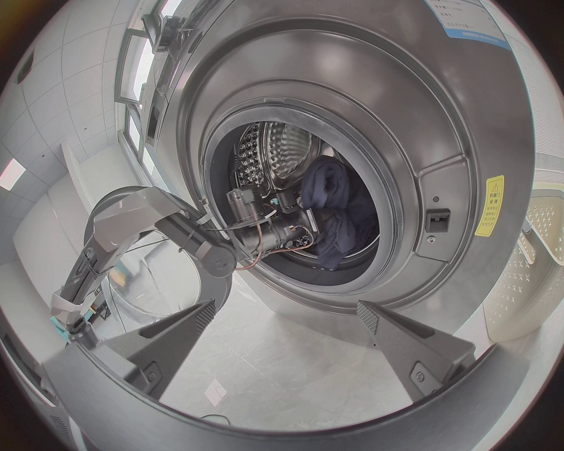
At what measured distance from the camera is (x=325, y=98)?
0.302 feet

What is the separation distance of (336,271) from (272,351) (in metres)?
0.441

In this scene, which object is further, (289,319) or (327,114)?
(289,319)

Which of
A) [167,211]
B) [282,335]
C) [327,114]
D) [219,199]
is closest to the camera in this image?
[327,114]

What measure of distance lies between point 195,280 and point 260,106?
1.248 ft

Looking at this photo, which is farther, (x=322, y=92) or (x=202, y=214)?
(x=202, y=214)

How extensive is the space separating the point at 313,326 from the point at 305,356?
0.357 ft

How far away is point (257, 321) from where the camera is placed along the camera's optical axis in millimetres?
606

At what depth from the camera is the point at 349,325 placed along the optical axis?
29.7 centimetres

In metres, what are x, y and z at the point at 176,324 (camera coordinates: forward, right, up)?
(0.057, -0.051, -0.048)

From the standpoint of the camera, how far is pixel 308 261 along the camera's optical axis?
0.338m

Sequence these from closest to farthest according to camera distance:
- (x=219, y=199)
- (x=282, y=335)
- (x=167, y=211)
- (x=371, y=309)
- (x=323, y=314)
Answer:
(x=371, y=309) < (x=167, y=211) < (x=219, y=199) < (x=323, y=314) < (x=282, y=335)

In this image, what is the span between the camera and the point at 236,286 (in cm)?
88.0

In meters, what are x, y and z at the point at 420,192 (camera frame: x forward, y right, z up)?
(0.093, 0.109, 0.026)

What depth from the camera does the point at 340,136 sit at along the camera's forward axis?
0.102 m

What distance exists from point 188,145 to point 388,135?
0.278 meters

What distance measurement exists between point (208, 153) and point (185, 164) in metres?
0.101

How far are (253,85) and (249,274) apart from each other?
1.382 ft

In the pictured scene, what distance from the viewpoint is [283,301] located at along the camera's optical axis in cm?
42.3

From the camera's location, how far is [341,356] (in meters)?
0.363

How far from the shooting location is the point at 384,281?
16.6 cm

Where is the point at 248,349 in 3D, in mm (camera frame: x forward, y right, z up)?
(498, -133, -499)

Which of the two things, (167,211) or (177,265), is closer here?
(167,211)
